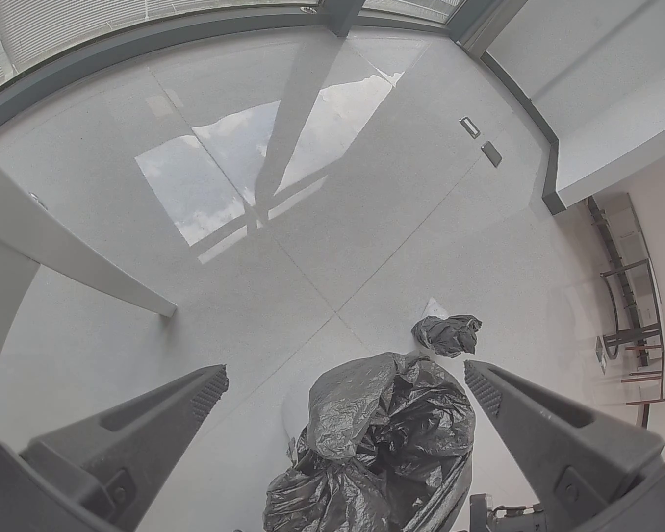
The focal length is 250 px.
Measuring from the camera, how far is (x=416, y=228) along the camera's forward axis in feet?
2.217

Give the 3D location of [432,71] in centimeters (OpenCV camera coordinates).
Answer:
(53.3, -102.3, 106.4)

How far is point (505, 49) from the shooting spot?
1.452 metres

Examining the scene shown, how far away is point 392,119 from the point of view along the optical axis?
2.557ft

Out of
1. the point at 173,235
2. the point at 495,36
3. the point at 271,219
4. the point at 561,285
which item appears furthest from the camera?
the point at 495,36

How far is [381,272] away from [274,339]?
28.6cm

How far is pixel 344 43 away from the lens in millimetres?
826

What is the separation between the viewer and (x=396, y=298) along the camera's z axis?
589 mm

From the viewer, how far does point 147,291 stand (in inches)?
10.19

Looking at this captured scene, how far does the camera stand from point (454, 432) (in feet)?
0.929

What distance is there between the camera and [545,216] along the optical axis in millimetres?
1123

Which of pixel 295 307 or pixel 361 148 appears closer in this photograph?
pixel 295 307

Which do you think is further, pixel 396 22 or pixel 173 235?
pixel 396 22

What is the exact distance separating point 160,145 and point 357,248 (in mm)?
506

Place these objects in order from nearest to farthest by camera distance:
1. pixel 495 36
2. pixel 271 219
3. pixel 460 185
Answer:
1. pixel 271 219
2. pixel 460 185
3. pixel 495 36

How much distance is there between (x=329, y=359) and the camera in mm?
493

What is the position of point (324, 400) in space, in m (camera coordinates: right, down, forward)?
(-0.007, 0.117, 0.208)

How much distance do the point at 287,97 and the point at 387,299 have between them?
2.021 ft

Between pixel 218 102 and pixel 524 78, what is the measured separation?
2.552 m

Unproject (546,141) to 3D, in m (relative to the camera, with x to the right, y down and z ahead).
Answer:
(1.957, -1.093, 1.698)

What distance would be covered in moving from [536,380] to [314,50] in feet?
4.816

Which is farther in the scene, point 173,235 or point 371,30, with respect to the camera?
point 371,30

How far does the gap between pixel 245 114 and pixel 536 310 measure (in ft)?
3.928
